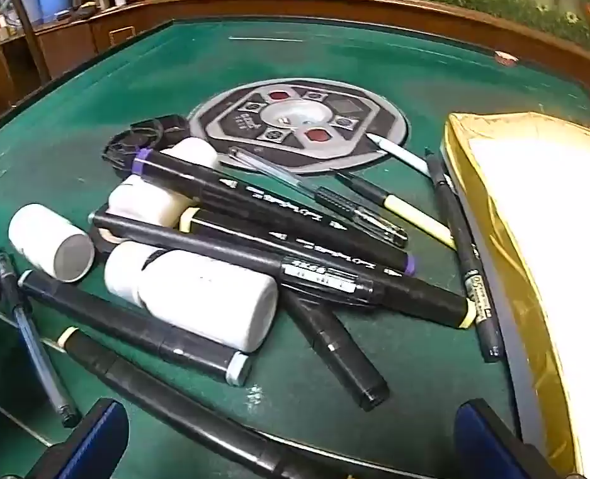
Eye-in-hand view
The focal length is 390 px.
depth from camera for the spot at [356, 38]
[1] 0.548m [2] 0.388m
[1]
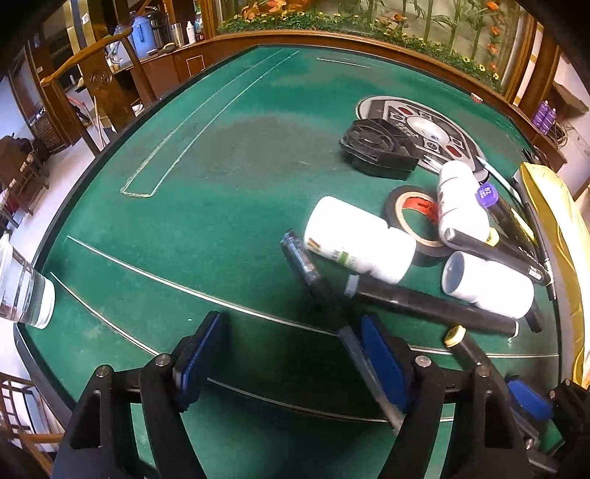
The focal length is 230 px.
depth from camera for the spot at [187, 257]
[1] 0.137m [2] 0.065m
[1]
